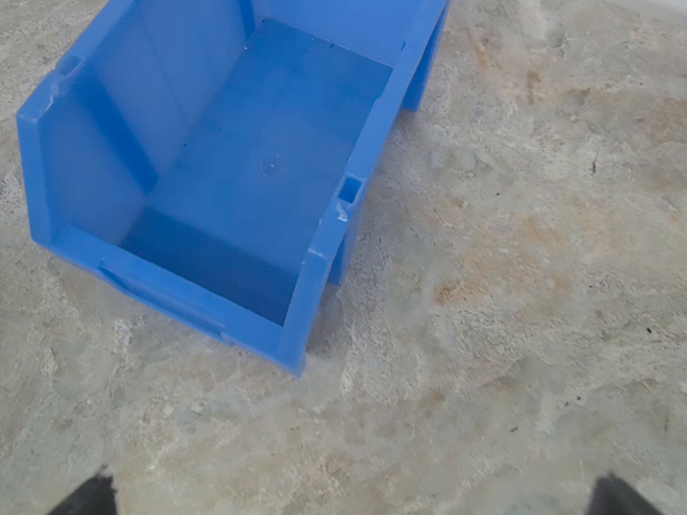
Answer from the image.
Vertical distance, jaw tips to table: 198 mm
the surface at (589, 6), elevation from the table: 0 mm
